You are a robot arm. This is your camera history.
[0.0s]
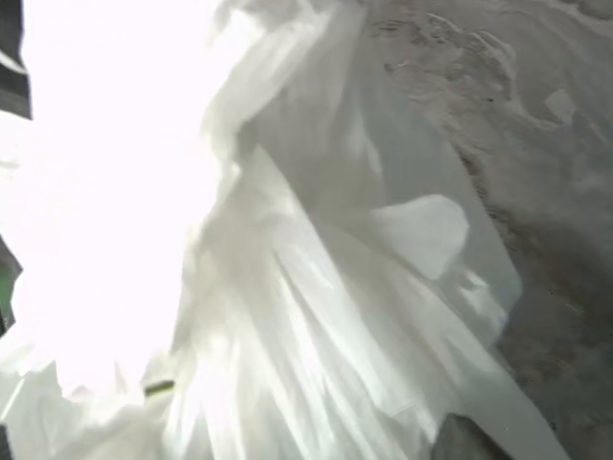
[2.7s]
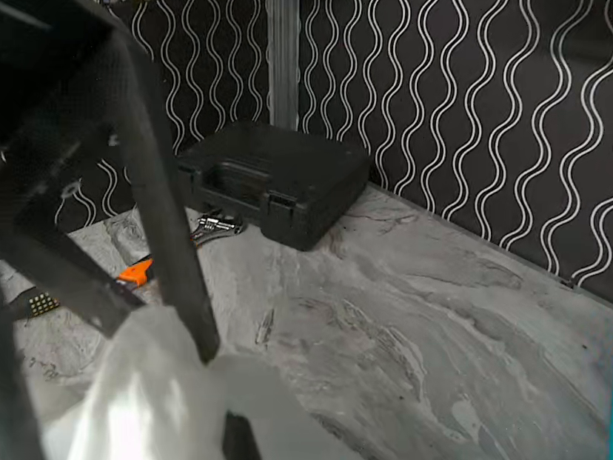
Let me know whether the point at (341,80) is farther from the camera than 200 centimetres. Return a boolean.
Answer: False
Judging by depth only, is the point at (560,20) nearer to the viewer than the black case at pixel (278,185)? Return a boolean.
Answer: True
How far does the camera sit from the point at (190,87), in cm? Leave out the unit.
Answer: 76.6
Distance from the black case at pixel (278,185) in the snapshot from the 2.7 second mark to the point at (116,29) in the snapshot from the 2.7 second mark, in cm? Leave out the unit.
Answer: 52.7
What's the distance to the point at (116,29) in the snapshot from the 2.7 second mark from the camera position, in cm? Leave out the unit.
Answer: 11.5
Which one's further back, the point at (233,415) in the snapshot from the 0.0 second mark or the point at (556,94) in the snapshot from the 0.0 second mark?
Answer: point at (556,94) in the snapshot from the 0.0 second mark
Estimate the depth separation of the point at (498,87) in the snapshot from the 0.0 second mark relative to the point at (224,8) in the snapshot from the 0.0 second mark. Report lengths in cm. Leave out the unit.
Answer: 39.7
